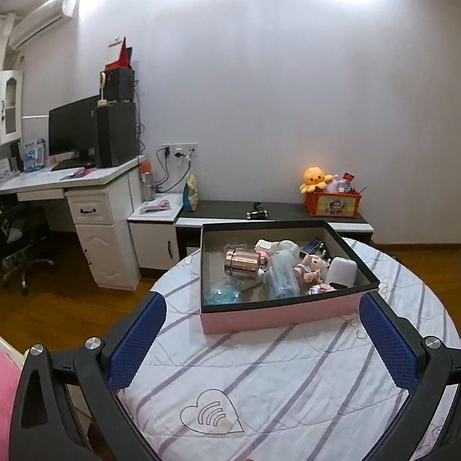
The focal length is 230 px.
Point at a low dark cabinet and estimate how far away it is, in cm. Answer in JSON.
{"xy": [278, 211], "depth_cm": 146.3}
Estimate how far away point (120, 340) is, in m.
0.066
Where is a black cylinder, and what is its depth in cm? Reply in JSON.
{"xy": [257, 214], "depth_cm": 133.6}
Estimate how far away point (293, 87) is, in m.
1.269
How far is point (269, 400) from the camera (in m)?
0.217
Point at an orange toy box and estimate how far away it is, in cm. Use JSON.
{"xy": [333, 204], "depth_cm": 140.1}
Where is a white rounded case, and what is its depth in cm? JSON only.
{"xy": [340, 272], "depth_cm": 38.3}
